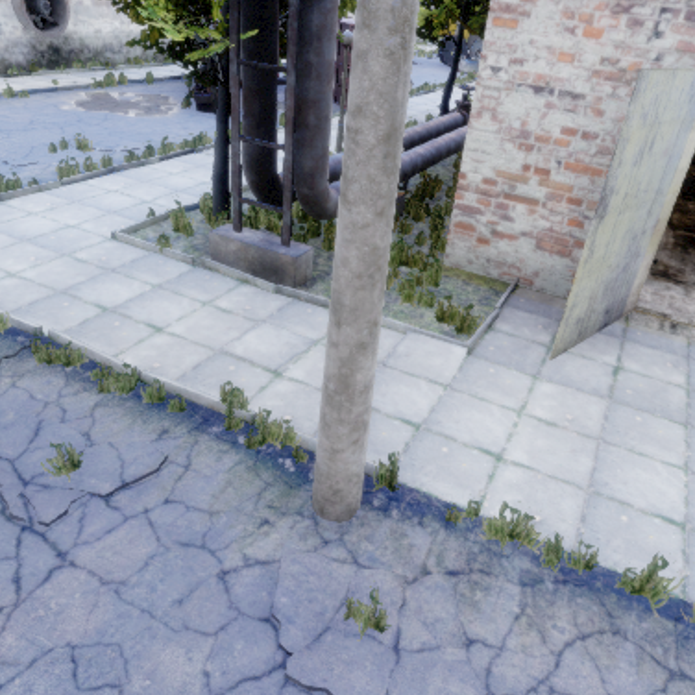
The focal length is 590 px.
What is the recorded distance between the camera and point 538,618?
196 inches

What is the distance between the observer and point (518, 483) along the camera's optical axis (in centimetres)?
640

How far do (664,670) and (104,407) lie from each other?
242 inches

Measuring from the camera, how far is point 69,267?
394 inches

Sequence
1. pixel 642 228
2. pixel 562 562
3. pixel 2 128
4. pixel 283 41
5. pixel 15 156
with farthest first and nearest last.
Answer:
pixel 2 128
pixel 15 156
pixel 283 41
pixel 642 228
pixel 562 562

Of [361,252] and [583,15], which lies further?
[583,15]

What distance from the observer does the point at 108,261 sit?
10.3 m

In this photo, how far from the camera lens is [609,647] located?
15.7ft

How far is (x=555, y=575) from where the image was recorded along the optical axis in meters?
5.38

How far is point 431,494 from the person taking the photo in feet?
20.2

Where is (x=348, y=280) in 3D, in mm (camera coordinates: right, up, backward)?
(14, 502, -4436)

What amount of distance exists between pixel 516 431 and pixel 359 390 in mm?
3047

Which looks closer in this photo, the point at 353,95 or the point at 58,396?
the point at 353,95

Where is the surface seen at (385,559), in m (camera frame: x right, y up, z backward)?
(0.36, -1.95, -5.40)

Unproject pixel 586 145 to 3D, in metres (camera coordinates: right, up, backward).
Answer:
(3.87, 3.25, -9.46)

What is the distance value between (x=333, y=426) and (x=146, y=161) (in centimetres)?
1261

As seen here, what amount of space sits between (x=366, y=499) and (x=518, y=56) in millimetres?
7474

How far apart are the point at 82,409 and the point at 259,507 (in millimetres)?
2576

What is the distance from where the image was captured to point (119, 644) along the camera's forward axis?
14.9 ft

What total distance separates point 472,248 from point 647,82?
15.3 ft

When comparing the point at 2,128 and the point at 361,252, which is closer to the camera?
the point at 361,252

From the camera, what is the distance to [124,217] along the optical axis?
12.2 metres

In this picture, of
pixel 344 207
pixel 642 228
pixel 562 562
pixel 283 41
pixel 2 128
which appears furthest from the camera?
pixel 2 128
